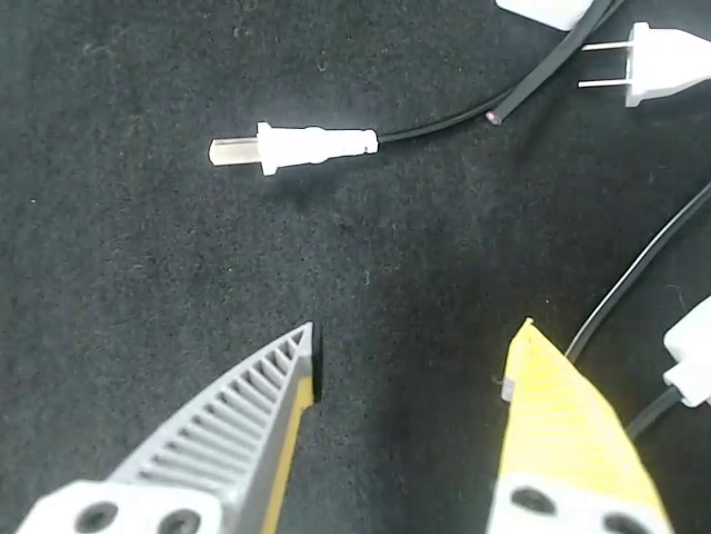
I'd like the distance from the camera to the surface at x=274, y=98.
It's roughly 17.7 centimeters from the lens.
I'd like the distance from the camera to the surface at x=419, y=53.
It's roughly 17.6 centimeters from the lens.
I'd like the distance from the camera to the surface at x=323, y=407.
It's roughly 16.4 centimeters from the lens.
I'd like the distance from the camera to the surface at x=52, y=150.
It's roughly 18.0 centimeters from the lens.
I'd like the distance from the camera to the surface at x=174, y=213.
It's roughly 17.4 centimeters from the lens.
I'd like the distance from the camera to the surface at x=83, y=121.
It's roughly 18.0 centimeters from the lens.
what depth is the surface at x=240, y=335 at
About 16.8 centimeters.
